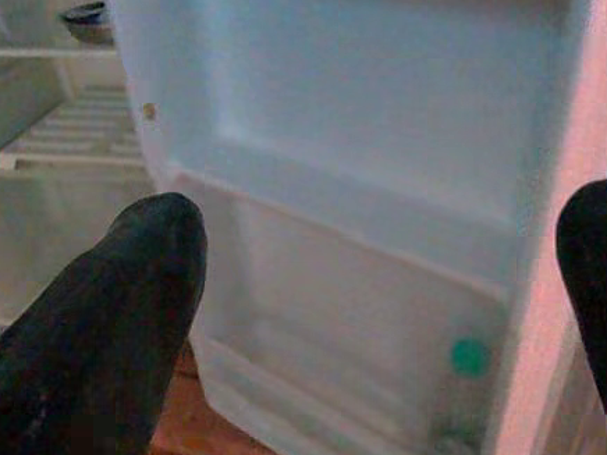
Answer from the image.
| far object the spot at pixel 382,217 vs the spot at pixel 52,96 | spot at pixel 52,96 |
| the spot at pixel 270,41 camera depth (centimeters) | 42 |
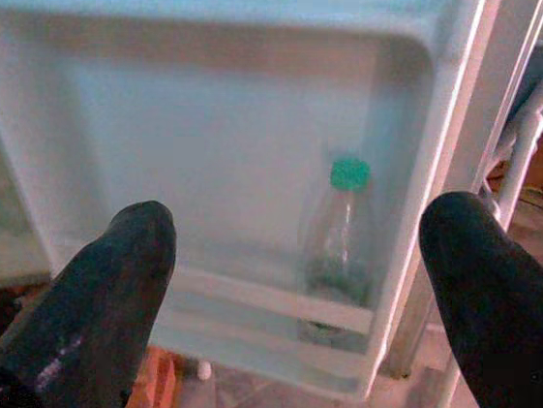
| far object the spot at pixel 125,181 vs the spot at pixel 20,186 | spot at pixel 125,181 |
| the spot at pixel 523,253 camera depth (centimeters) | 7 |
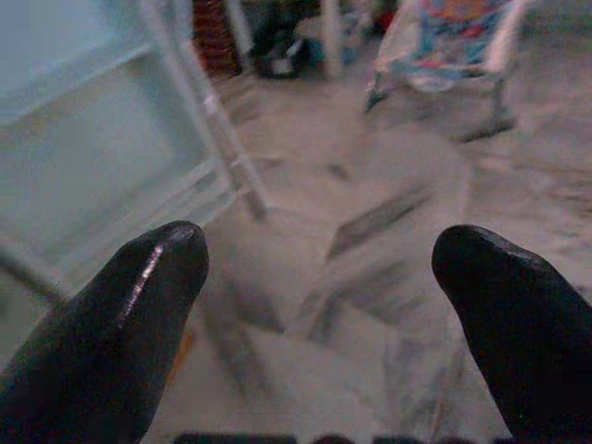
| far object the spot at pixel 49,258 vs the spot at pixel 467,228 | spot at pixel 49,258 |
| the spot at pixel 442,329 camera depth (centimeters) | 85 |
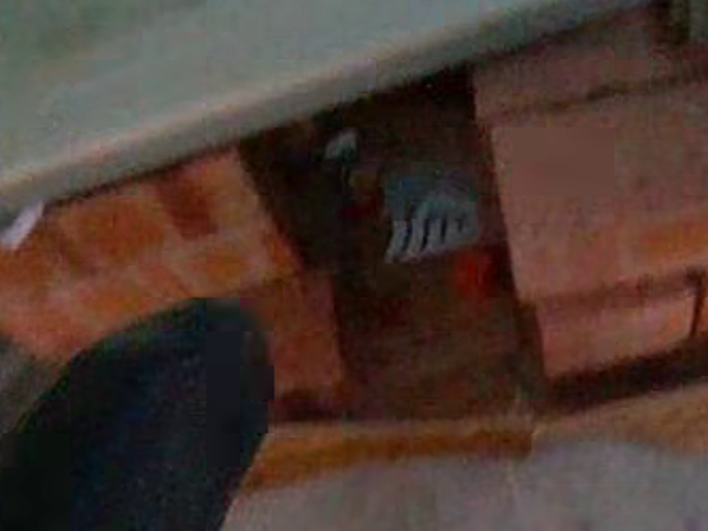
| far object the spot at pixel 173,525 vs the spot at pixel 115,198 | spot at pixel 115,198 |
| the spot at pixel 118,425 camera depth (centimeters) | 7 |
